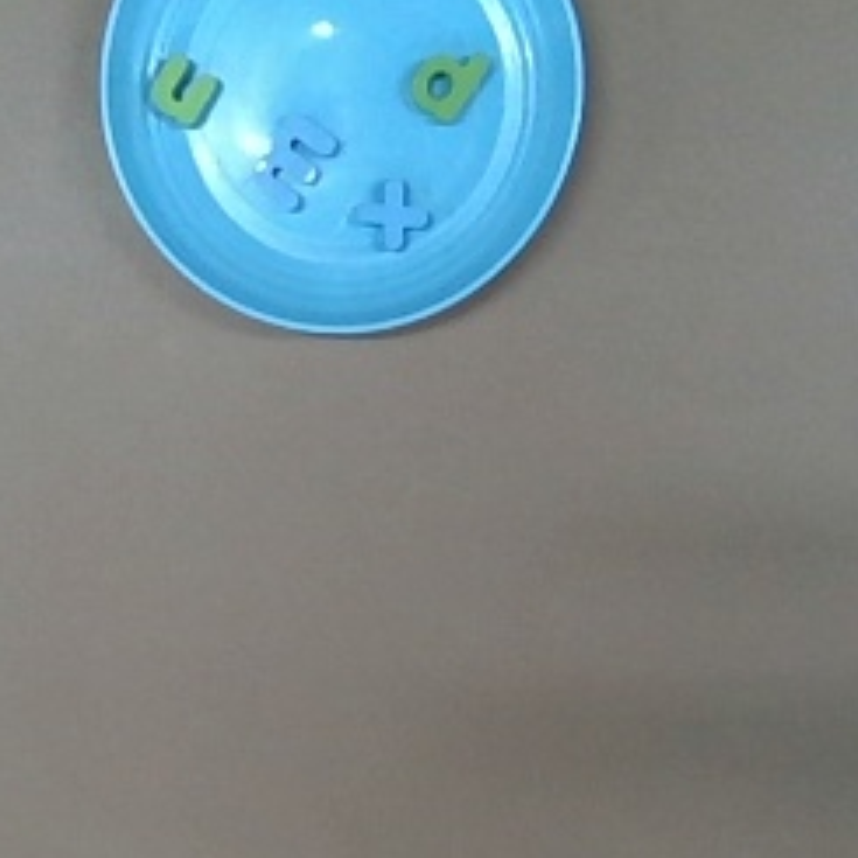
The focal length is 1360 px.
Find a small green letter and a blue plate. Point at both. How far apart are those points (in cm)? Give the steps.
Small green letter: at (446, 82), depth ≈ 57.2 cm
Blue plate: at (344, 33), depth ≈ 57.2 cm
Gap across the image ≈ 4.8 cm
Depth gap = 57.2 - 57.2 = 0.0 cm
Total distance = √(gap across the image² + depth gap²) = √(4.8² + 0.0²) = 4.8 cm
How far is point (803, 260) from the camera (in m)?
0.585
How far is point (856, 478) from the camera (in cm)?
60.0
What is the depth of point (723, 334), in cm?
59.2
